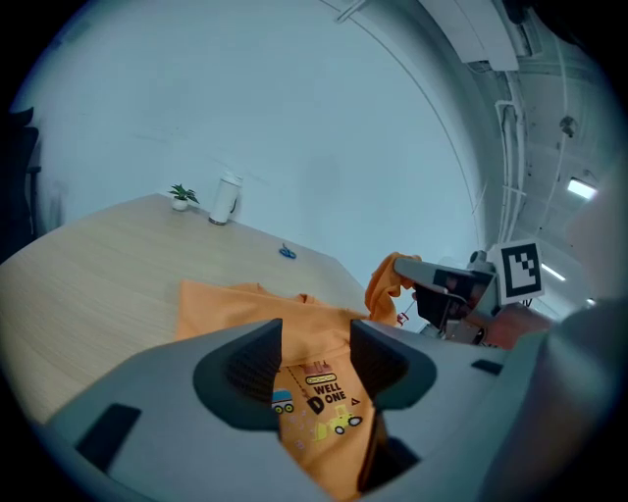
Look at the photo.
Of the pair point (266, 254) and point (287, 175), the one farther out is point (287, 175).
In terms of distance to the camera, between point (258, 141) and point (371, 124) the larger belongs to point (371, 124).
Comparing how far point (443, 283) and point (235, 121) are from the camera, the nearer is point (443, 283).
